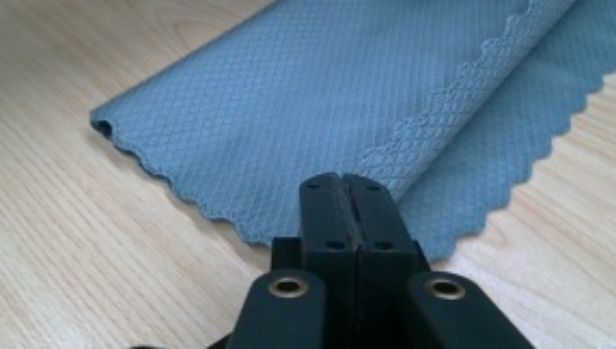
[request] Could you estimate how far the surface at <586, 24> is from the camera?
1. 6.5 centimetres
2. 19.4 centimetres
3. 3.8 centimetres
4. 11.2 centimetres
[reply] 2. 19.4 centimetres
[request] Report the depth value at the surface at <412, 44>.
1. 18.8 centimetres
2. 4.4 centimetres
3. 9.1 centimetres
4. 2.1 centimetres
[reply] 1. 18.8 centimetres
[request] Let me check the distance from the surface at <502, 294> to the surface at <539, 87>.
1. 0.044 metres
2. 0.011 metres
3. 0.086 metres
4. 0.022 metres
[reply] 3. 0.086 metres
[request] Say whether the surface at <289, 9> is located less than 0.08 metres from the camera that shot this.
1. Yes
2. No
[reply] 2. No
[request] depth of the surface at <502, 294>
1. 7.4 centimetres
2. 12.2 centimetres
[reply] 2. 12.2 centimetres
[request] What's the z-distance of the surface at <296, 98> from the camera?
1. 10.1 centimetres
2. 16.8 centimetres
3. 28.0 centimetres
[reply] 2. 16.8 centimetres
